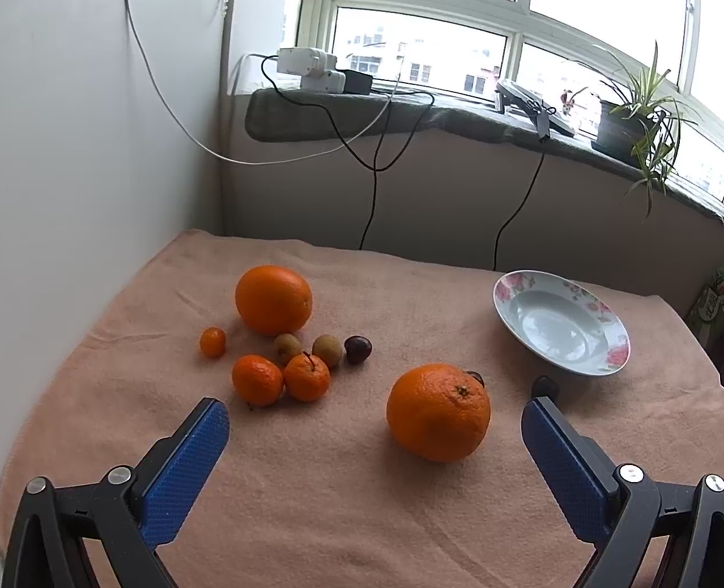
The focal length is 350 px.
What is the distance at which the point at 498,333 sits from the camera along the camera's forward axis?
35.5 cm

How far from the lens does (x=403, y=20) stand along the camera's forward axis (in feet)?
3.185

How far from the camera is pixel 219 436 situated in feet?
0.336

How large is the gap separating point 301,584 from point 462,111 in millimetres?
594

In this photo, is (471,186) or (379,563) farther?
(471,186)

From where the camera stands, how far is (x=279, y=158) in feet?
1.750

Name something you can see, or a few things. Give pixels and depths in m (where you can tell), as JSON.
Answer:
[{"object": "dark cherry", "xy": [358, 349], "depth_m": 0.301}, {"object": "large orange", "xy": [438, 412], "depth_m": 0.207}, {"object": "kumquat", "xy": [212, 341], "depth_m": 0.286}, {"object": "floral plate", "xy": [562, 320], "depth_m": 0.378}, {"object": "white panel", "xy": [43, 205]}]

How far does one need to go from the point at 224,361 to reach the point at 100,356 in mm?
129

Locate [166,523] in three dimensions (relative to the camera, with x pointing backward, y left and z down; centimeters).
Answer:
(-6.2, 4.9, 5.6)

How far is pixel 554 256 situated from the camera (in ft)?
1.938

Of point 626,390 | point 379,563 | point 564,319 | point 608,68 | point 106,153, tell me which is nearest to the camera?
point 379,563

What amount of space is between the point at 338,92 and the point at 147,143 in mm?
314

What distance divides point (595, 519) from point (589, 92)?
5.036 feet

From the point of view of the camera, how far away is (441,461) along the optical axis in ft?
0.699

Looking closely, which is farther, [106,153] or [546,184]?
[546,184]

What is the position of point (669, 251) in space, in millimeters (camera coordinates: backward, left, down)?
(-563, -707, -102)

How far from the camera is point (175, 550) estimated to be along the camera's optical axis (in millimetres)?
148

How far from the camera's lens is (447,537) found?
178 millimetres
